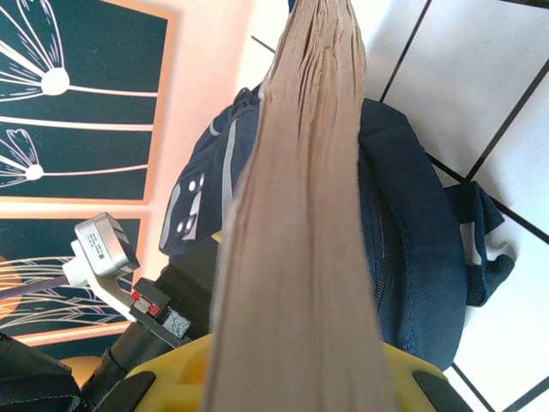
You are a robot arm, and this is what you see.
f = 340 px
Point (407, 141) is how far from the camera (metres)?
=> 0.210
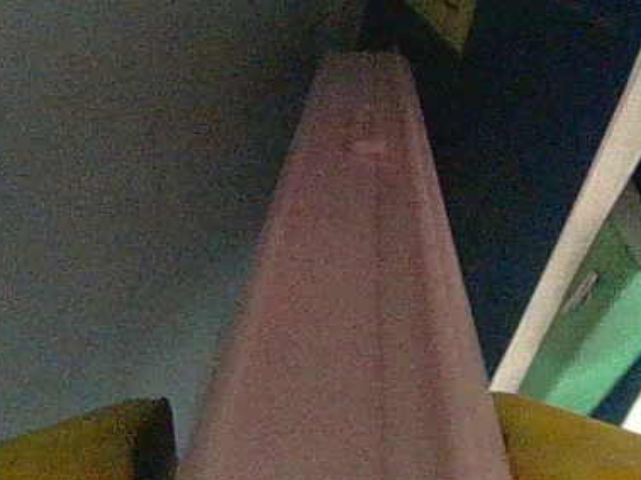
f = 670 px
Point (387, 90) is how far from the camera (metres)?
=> 0.161
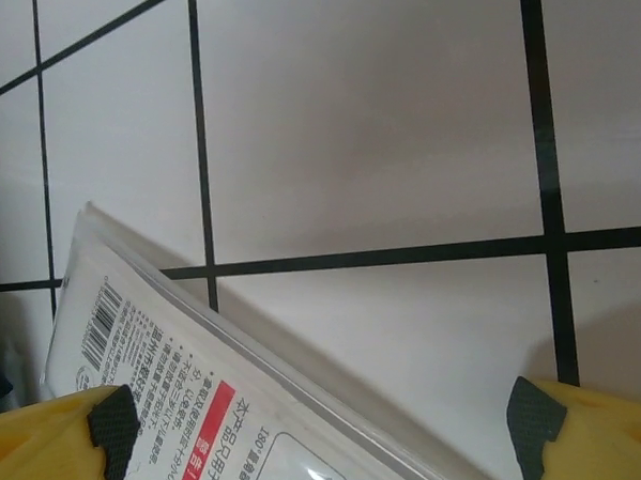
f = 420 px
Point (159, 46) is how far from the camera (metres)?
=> 0.152
